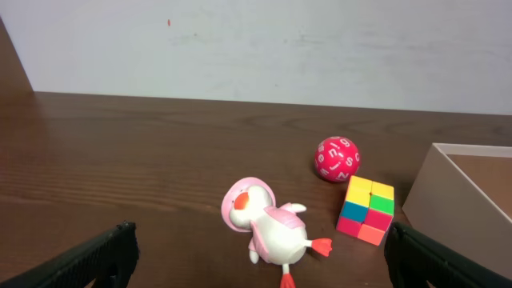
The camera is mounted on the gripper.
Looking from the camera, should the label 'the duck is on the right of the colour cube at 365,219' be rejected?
Yes.

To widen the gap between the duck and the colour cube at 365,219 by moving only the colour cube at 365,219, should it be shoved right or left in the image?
Right.

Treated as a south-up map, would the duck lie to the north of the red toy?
Yes.

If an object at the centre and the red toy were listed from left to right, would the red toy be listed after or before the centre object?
After.

